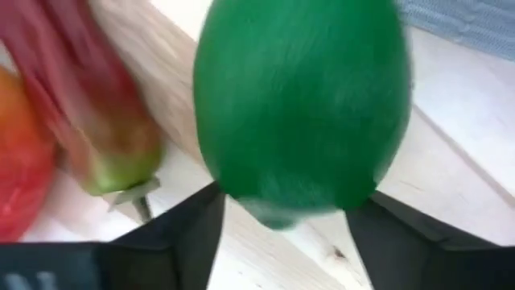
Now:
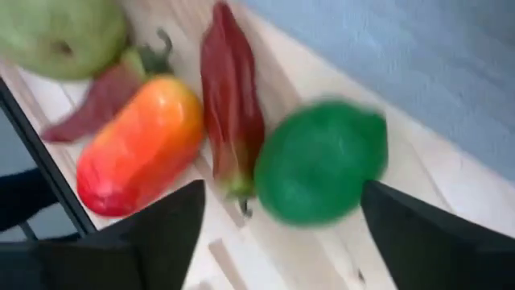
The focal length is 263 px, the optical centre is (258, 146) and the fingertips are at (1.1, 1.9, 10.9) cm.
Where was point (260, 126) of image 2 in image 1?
[126, 83]
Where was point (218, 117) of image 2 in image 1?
[41, 83]
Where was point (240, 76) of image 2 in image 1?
[52, 11]
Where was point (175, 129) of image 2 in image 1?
out of view
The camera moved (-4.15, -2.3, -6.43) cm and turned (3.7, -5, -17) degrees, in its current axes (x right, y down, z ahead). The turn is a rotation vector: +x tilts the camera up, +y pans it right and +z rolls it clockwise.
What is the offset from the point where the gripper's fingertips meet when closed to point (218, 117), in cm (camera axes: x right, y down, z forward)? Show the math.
In image 1: (41, 83)
Lens distortion: small
With the camera's turn undone = (41, 83) rotated by (-3.7, 5, 17) degrees = (103, 51)
Shift in x = 103 − 218 = -115 px
Pixels from centre = 103 − 258 = -155 px
Depth = (focal length × move right − pixels from centre × move ahead) / shift = (263 × (-4.15) − (-155) × (-6.43)) / (-115) = (-1091.45 − 996.65) / (-115) = -2088.1 / (-115) = 18.2 cm
Right of the camera = (x − centre x) × depth / focal length = (218 − 258) × 18.2 / 263 = -2.8 cm
Down from the camera = (y − centre y) × depth / focal length = (117 − 146) × 18.2 / 263 = -2.0 cm
Offset = (right, down, depth) − fingertips = (-2.8, -2.0, 18.2) − (1.1, 1.9, 10.9) = (-3.9, -3.9, 7.3) cm
Would the fingertips close on that exact spot? no
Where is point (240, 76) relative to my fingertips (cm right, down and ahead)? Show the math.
In image 1: (52, 11)
Lens distortion: small
With the camera's turn undone = (52, 11) rotated by (-3.7, 5, 17) degrees = (133, -8)
Shift in x = 133 − 240 = -107 px
Pixels from centre = 133 − 258 = -125 px
Depth = (focal length × move right − pixels from centre × move ahead) / shift = (263 × (-4.15) − (-125) × (-6.43)) / (-107) = (-1091.45 − 803.75) / (-107) = -1895.2 / (-107) = 17.7 cm
Right of the camera = (x − centre x) × depth / focal length = (240 − 258) × 17.7 / 263 = -1.2 cm
Down from the camera = (y − centre y) × depth / focal length = (76 − 146) × 17.7 / 263 = -4.7 cm
Offset = (right, down, depth) − fingertips = (-1.2, -4.7, 17.7) − (1.1, 1.9, 10.9) = (-2.3, -6.6, 6.8) cm
Would the fingertips close on that exact spot? no
